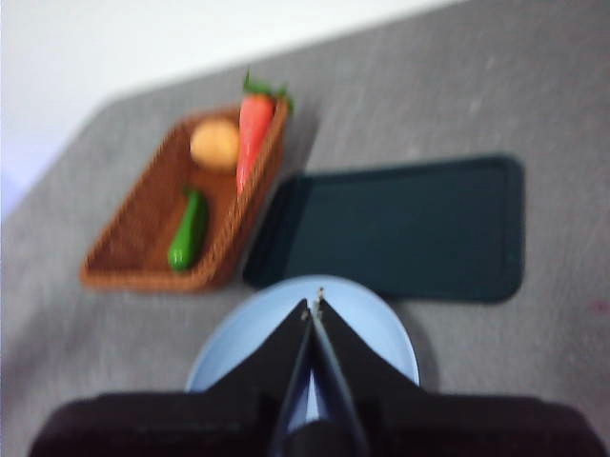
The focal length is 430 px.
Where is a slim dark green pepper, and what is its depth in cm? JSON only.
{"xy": [187, 242], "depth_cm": 48.4}
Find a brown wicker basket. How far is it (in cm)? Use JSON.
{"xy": [128, 256], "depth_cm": 53.2}
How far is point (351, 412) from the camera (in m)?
0.08
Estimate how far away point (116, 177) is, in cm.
73.9
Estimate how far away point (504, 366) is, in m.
0.31
